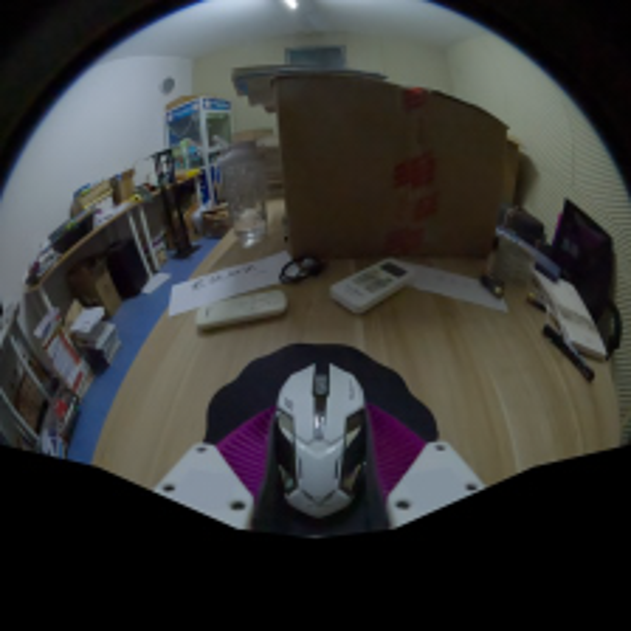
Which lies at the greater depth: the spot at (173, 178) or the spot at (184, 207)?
The spot at (184, 207).
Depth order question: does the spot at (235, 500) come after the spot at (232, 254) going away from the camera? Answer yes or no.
No.
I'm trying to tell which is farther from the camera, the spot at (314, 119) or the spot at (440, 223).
The spot at (440, 223).
